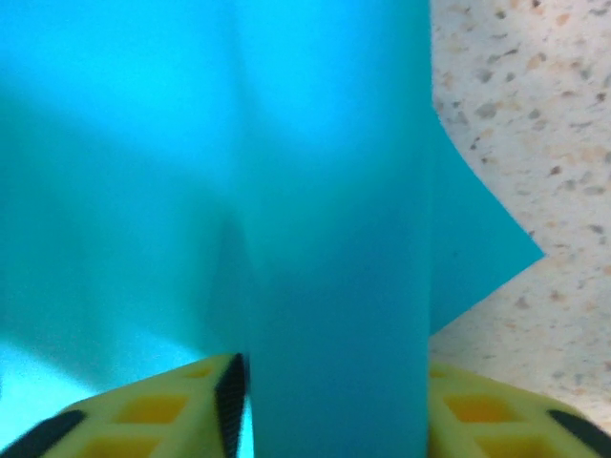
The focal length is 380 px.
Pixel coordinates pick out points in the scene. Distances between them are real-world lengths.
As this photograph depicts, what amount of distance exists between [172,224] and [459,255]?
7.0 cm

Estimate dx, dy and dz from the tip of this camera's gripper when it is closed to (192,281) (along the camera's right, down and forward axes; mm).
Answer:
(-32, -22, 5)

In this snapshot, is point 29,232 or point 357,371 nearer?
point 357,371

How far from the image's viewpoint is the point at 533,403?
64mm

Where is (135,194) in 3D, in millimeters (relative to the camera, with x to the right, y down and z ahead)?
(-44, -10, 96)

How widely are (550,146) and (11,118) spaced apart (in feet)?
0.421

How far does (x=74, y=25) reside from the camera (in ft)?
0.284

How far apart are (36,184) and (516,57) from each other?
0.394 feet

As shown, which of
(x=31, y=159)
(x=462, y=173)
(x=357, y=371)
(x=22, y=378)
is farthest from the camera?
(x=22, y=378)

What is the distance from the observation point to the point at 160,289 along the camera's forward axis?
10.1 cm

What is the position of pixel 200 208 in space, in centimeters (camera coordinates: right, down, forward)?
(-2.7, -0.6, 9.3)

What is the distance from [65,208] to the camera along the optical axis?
101mm

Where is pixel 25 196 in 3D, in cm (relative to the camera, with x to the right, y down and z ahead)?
(-7.8, -1.0, 10.2)

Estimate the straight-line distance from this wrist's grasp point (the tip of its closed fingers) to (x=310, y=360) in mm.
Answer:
39

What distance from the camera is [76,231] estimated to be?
10.2 cm

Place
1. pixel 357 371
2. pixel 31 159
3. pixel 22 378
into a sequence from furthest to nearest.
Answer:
pixel 22 378, pixel 31 159, pixel 357 371

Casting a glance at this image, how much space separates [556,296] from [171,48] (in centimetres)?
10.3

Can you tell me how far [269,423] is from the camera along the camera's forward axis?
6.2 cm

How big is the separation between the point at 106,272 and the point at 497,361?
10.4 cm

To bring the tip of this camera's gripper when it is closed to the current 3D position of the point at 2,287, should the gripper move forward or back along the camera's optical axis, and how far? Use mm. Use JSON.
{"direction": "forward", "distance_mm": 19}

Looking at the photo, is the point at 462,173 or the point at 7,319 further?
the point at 7,319

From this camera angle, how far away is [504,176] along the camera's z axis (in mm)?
79

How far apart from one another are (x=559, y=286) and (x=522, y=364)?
0.067ft

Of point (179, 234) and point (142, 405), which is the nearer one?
point (142, 405)

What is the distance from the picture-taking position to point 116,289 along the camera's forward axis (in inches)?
4.11

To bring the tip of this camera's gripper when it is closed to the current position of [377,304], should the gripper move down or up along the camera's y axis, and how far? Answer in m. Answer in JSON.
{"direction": "up", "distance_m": 0.024}

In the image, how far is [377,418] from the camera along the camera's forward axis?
0.191 feet
